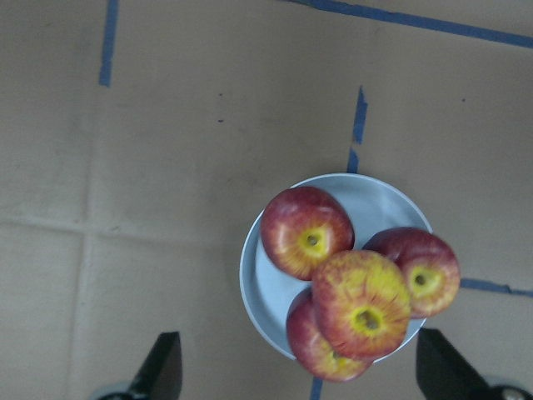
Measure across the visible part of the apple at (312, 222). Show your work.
True size ~ 6.9 cm
Opposite edges: (268, 256), (338, 203)
Apparent size = sqrt((338 - 268)**2 + (256 - 203)**2) = 88 px
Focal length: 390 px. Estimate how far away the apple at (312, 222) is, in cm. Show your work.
Distance = focal length * true size / apparent size = 390 * 6.9 / 88 = 30.6 cm
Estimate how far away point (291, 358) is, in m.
0.38
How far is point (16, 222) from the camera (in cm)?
35.9
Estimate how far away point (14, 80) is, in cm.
34.8
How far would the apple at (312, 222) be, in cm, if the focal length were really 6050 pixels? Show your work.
Distance = focal length * true size / apparent size = 6050 * 6.9 / 88 = 474.4 cm
